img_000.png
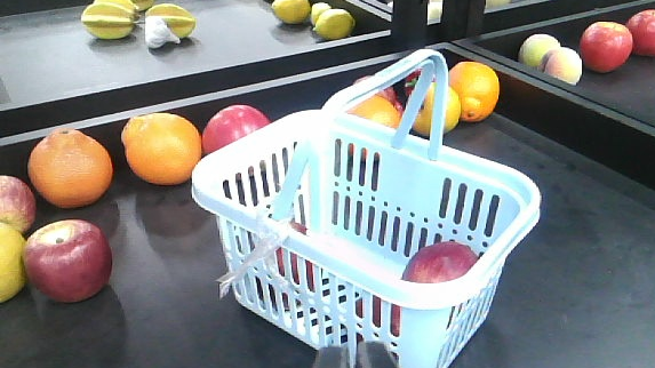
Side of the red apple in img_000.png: right.
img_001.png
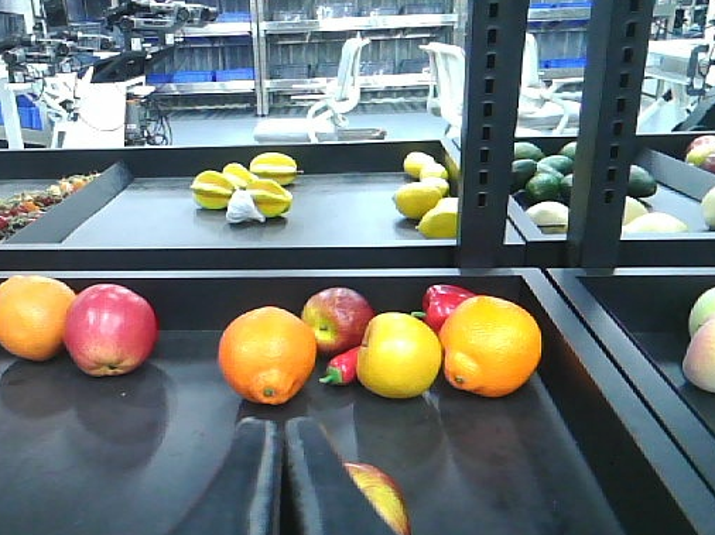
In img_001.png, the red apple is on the left.
